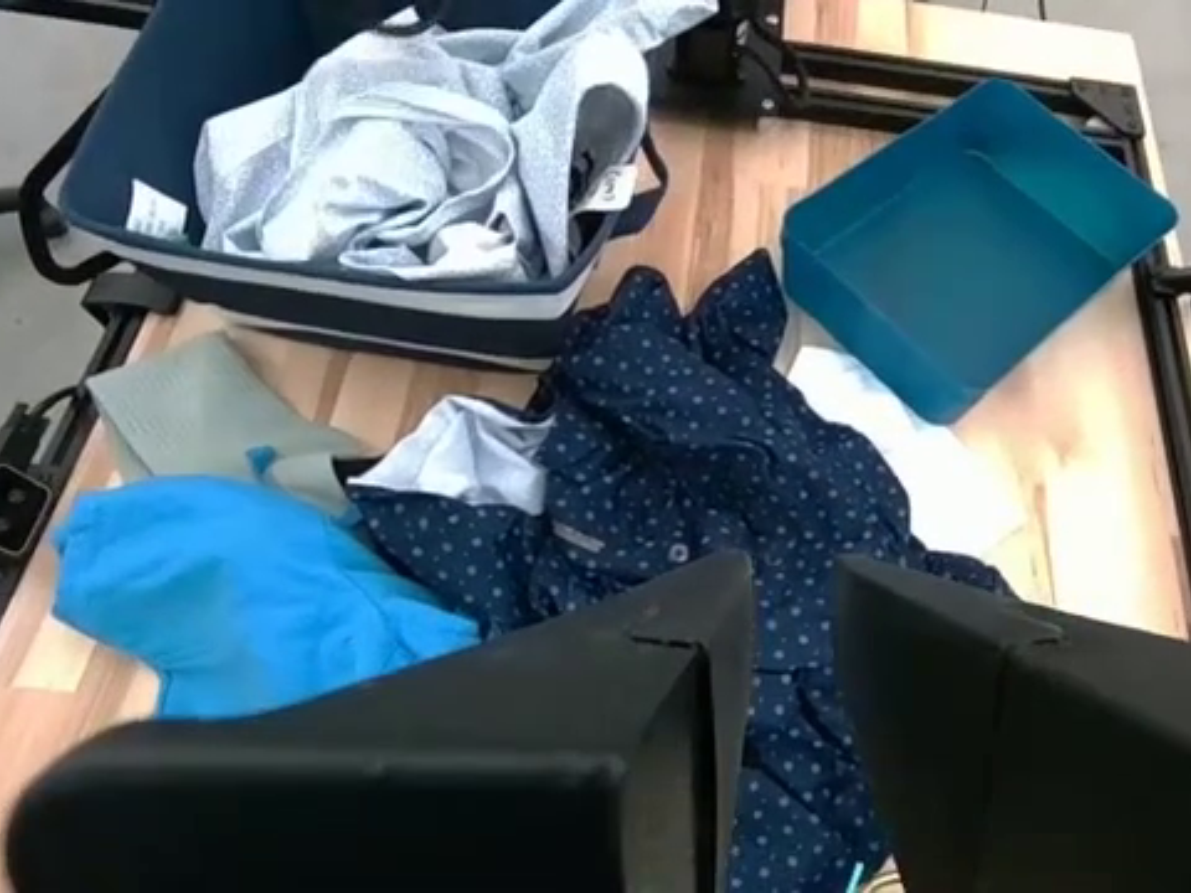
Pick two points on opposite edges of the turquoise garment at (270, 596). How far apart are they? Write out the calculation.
True span ≈ 18.1 cm
Edges: (58, 596), (428, 596)
Apparent span = 428 - 58 = 370 px
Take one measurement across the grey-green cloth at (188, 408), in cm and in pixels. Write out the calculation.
True span ≈ 15.6 cm
Edges: (91, 393), (348, 435)
Apparent span = √((348 - 91)² + (435 - 393)²) = 260 px
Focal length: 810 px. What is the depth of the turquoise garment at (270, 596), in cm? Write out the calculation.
Distance = focal length · true span / apparent span = 810 · 18.1 / 370 = 39.6 cm
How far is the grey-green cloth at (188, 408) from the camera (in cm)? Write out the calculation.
Distance = focal length · true span / apparent span = 810 · 15.6 / 260 = 48.6 cm
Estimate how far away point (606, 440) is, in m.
0.489
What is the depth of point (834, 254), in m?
0.630
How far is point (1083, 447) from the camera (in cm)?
57.7
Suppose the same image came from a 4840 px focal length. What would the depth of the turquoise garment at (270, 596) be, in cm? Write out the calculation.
Distance = focal length · true span / apparent span = 4840 · 18.1 / 370 = 236.8 cm
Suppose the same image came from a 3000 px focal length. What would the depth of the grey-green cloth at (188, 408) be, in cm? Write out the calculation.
Distance = focal length · true span / apparent span = 3000 · 15.6 / 260 = 180.0 cm
